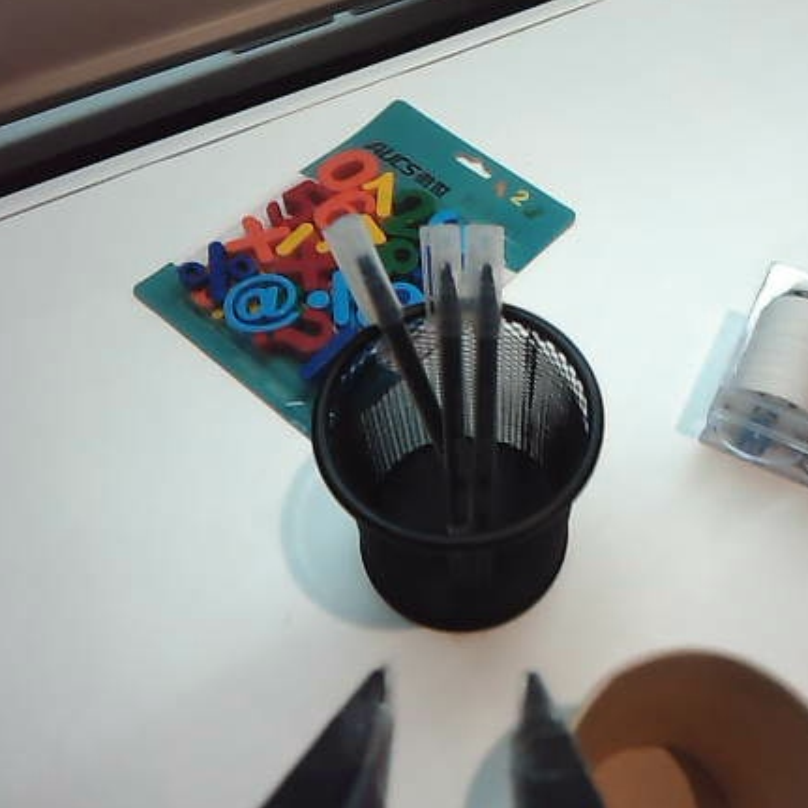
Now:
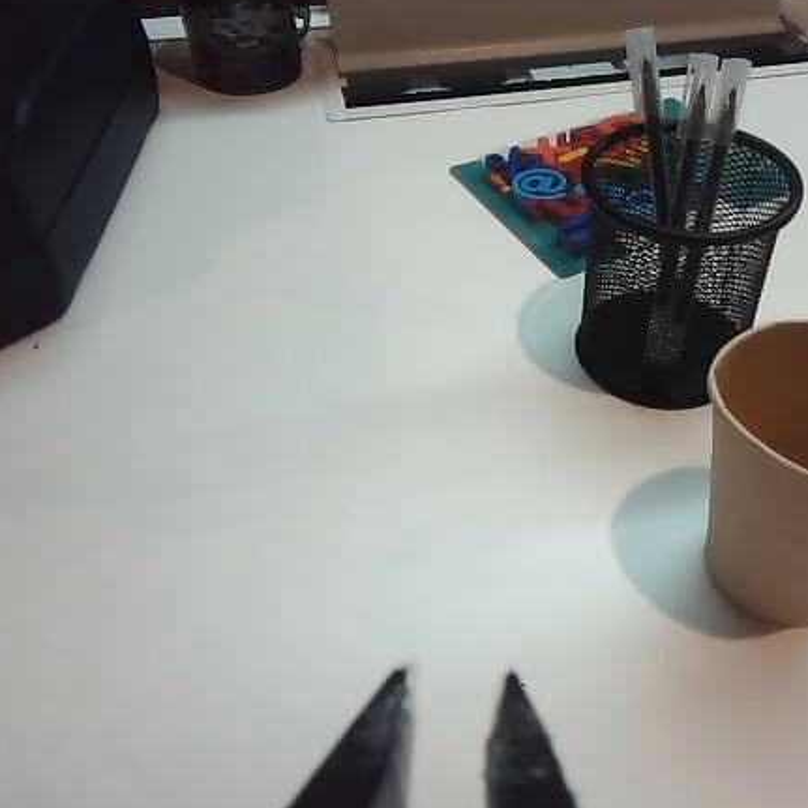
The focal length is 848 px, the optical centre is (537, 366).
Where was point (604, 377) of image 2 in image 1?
[408, 605]
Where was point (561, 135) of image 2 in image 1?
[272, 208]
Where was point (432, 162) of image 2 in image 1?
[105, 277]
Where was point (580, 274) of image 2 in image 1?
hidden
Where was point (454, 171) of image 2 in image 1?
[140, 291]
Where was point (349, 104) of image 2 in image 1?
out of view
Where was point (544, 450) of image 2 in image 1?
hidden
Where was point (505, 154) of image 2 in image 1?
[204, 259]
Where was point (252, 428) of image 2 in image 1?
out of view
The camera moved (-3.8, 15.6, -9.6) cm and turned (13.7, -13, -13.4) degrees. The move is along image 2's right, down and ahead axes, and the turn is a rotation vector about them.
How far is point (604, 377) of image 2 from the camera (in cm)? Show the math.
In image 1: (408, 605)
Lens distortion: small
Without the rotation = (408, 605) rotated by (-13.7, 13, 13.4) degrees = (516, 819)
Parallax in y = 819 − 377 = 442 px
Pixels from centre = 819 − 366 = 453 px
Depth = (focal length × move down − pixels from centre × move ahead) / parallax = (848 × 15.6 − 453 × (-9.6)) / 442 = (13228.8 − (-4348.8)) / 442 = 17577.6 / 442 = 39.8 cm
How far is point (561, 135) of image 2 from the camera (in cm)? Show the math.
In image 1: (272, 208)
Lens distortion: small
Without the rotation = (272, 208) rotated by (-13.7, 13, 13.4) degrees = (493, 382)
Parallax in y = 382 − 135 = 247 px
Pixels from centre = 382 − 366 = 16 px
Depth = (focal length × move down − pixels from centre × move ahead) / parallax = (848 × 15.6 − 16 × (-9.6)) / 247 = (13228.8 − (-153.6)) / 247 = 13382.4 / 247 = 54.2 cm
